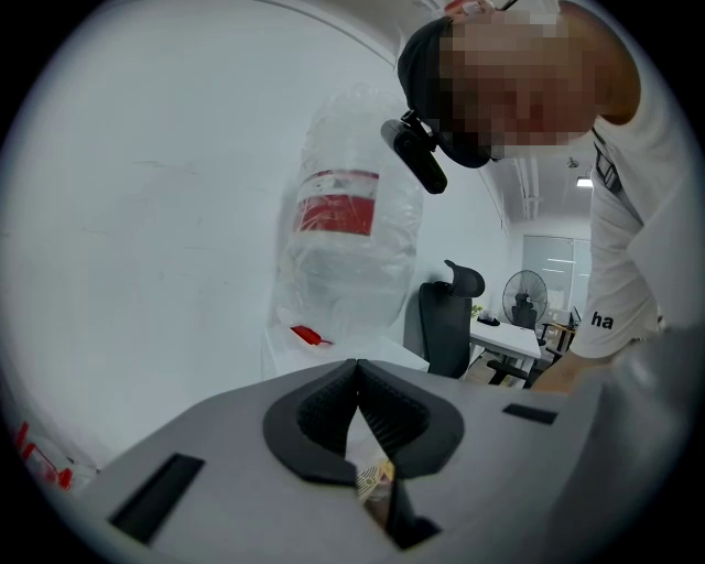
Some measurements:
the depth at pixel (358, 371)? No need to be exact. That's 4 inches.
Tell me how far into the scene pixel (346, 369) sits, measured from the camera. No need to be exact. Depth: 4 inches.
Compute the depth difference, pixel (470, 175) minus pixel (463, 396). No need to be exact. That's about 38 inches.
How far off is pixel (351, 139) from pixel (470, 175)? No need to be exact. Looks like 55 inches.
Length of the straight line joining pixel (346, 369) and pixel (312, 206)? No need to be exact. Close to 9 inches.
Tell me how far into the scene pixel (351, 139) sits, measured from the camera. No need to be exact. Roughly 8 inches.
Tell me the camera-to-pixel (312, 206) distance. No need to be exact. 9 inches from the camera.
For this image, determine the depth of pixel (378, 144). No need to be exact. The camera is 8 inches from pixel (378, 144).
